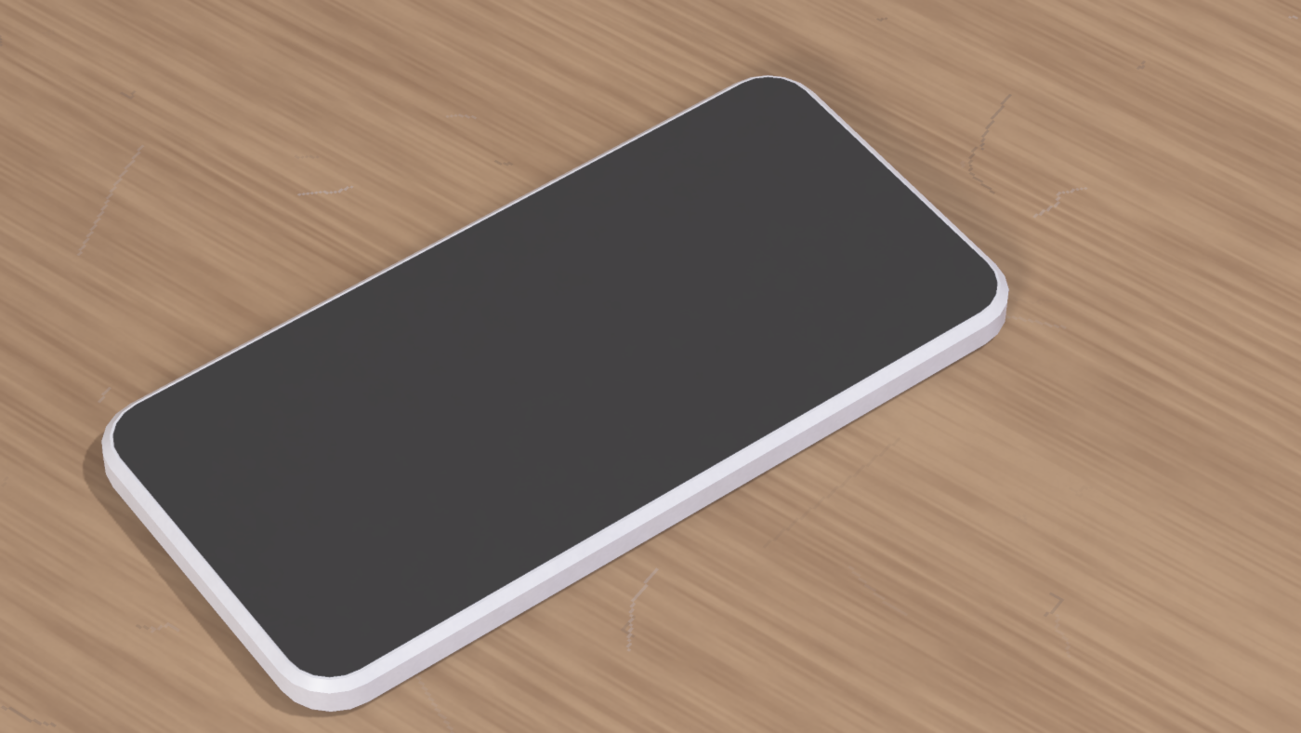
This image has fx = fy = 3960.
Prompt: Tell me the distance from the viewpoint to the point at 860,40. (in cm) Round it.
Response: 74 centimetres.

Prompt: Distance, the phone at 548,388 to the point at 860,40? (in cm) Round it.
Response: 11 centimetres.

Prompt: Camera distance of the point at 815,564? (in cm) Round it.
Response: 66 centimetres.

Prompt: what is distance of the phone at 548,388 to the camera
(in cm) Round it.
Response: 67 centimetres.

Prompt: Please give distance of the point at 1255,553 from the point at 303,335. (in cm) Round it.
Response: 17 centimetres.

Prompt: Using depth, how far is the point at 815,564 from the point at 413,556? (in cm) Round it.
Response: 7 centimetres.

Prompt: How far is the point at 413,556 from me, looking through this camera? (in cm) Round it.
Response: 65 centimetres.

